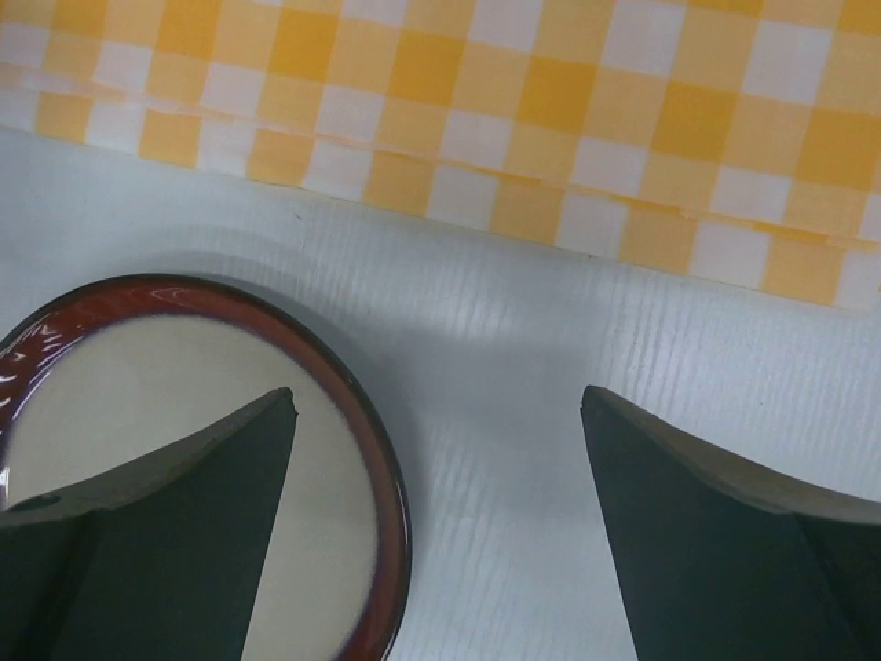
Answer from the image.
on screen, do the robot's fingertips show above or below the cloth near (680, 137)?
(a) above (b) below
b
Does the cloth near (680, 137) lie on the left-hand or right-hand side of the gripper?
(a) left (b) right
b
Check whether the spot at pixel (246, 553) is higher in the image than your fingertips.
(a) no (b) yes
a
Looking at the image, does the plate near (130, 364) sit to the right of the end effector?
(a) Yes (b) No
b
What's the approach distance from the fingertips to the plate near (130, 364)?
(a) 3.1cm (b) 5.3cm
b
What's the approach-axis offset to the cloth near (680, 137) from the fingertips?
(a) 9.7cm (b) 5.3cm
a
